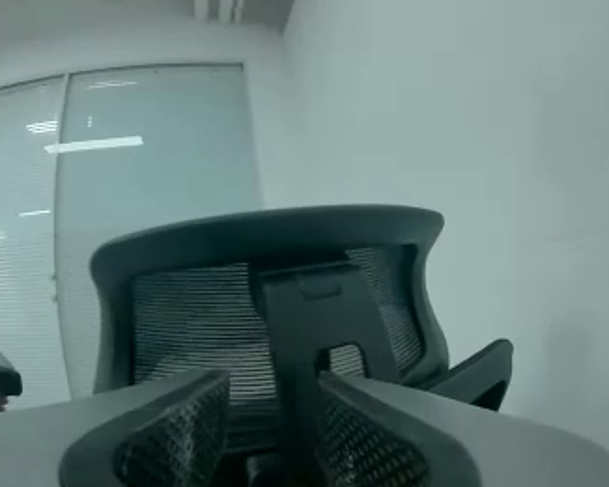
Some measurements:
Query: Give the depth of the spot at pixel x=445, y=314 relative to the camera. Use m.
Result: 0.718 m
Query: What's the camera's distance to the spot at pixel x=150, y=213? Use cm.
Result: 126.9 cm
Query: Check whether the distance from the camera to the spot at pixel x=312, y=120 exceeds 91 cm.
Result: yes
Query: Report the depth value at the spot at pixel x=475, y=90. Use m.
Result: 0.530 m
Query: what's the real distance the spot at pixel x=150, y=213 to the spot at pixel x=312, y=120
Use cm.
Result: 94.4 cm
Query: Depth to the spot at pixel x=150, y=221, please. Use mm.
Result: 1265 mm
